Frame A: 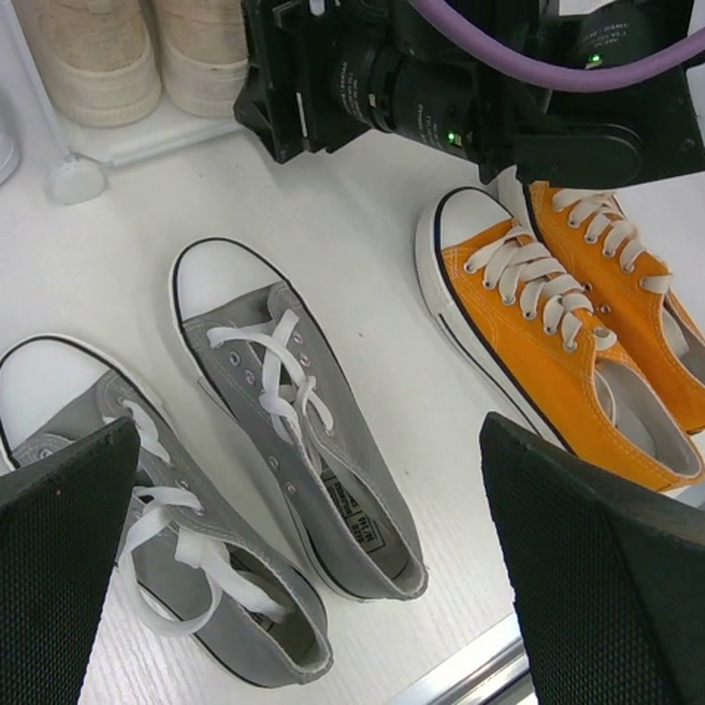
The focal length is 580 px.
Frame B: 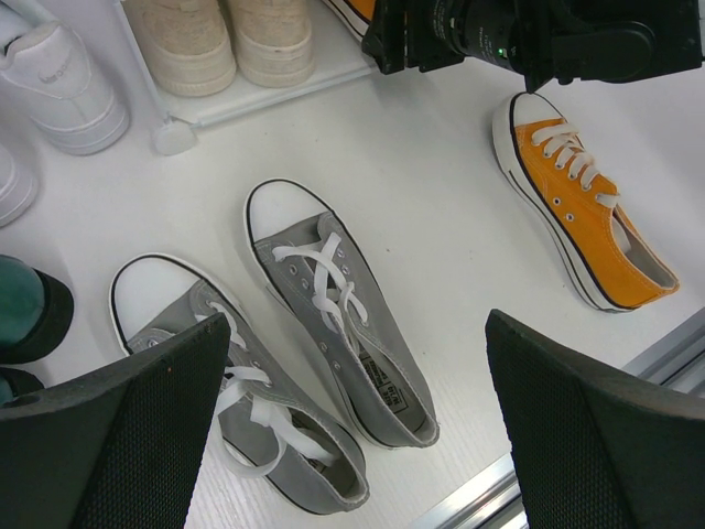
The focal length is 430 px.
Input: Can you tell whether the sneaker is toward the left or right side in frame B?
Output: Right
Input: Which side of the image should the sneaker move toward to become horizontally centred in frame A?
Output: Right
